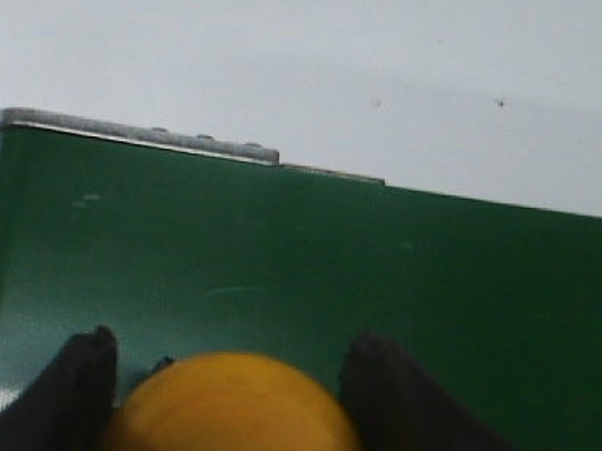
Hey, which is nearer the camera, the spot at pixel (272, 402) or the spot at pixel (591, 242)?
spot at pixel (272, 402)

Hey, which is nearer the camera, the spot at pixel (424, 206) or the spot at pixel (177, 374)?
spot at pixel (177, 374)

Report the depth value at the spot at pixel (484, 357). I need it in cm. Roughly is fine.
22

Let me check the distance from the spot at pixel (591, 242) to the spot at pixel (424, 206). I need it in cm. Roughly is fine.
5

In this picture, how far from the camera is the spot at pixel (303, 171)? I need it in cm. Roughly is fine.
22

What's the camera's distance to the spot at pixel (522, 320)? I need it in cm. Roughly is fine.
23

